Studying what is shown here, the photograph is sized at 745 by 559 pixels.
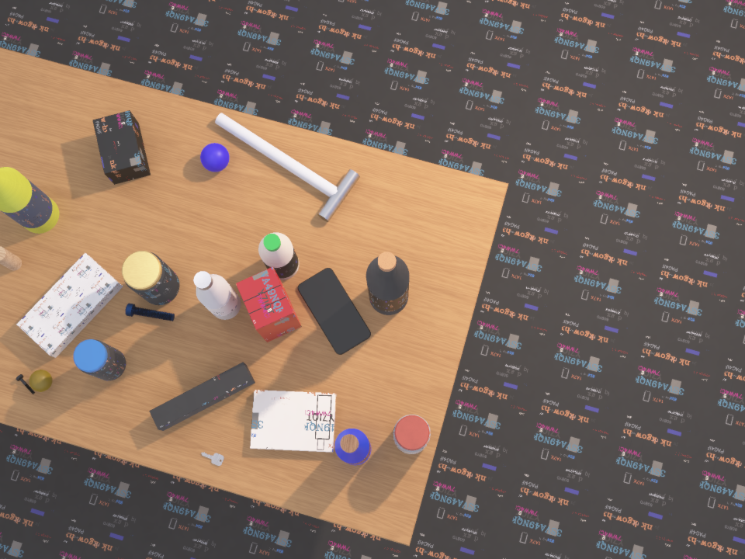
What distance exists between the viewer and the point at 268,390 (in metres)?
1.868

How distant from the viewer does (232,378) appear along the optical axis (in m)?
1.850

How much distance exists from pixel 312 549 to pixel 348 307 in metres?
0.796

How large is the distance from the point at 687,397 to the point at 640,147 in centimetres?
65.9

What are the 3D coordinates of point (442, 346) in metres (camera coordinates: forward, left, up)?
(1.897, -0.134, -0.128)

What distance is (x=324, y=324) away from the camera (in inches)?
74.96

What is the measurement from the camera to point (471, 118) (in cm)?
263.7

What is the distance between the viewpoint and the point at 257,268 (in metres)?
1.939

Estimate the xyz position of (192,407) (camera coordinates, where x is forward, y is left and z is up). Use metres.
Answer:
(1.840, 0.334, -0.236)

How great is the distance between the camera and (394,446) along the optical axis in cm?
186.1

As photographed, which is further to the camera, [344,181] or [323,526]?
[323,526]

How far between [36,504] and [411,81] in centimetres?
145.0

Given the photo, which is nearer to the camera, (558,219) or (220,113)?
(220,113)

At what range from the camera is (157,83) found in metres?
2.681

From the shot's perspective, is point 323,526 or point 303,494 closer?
point 303,494

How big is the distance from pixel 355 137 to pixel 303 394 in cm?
97.3

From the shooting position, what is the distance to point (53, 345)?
74.00 inches
